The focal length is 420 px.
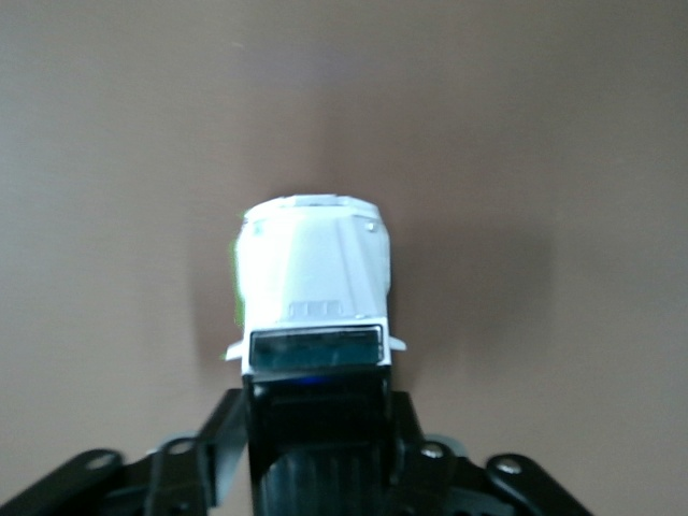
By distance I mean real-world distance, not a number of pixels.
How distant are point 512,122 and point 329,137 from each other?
7.3 cm

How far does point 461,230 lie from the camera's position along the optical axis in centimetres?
16.8

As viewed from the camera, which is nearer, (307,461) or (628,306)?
(307,461)

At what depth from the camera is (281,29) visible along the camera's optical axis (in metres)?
0.16

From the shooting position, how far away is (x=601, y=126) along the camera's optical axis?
0.17 m

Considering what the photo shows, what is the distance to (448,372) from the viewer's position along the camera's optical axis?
0.17 m

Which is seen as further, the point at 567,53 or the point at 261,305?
the point at 567,53

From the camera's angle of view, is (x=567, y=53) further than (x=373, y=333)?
Yes

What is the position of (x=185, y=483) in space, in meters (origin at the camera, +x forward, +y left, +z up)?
(0.097, 0.038, -0.053)

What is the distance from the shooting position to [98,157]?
0.16 metres

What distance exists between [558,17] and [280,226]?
138mm

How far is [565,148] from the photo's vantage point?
6.59 inches

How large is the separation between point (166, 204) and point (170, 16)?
0.233ft

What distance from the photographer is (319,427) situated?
4.91 inches

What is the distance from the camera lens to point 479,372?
17.4cm

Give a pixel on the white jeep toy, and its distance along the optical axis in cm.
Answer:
[314, 274], 13.5 cm

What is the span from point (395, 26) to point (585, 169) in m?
0.10

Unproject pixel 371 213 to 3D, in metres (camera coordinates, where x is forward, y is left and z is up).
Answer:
(0.144, -0.009, 0.016)
